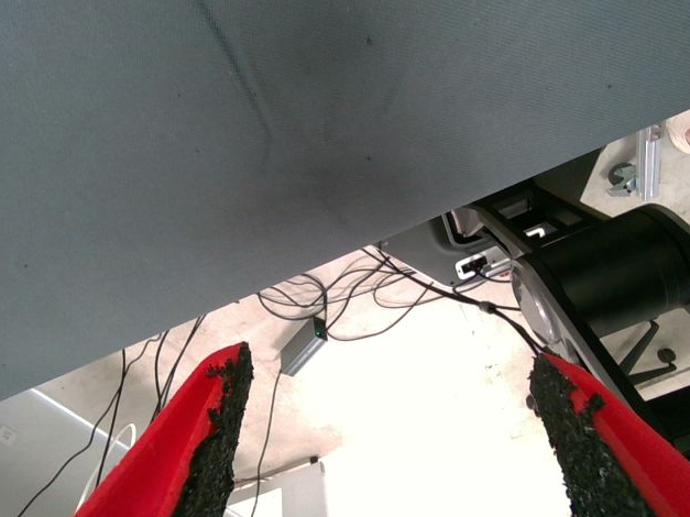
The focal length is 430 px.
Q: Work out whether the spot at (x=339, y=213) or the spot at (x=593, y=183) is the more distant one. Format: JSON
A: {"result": "spot at (x=593, y=183)"}
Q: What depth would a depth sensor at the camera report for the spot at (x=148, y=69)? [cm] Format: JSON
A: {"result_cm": 15}
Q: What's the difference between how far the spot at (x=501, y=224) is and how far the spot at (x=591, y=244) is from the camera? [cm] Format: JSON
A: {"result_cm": 18}
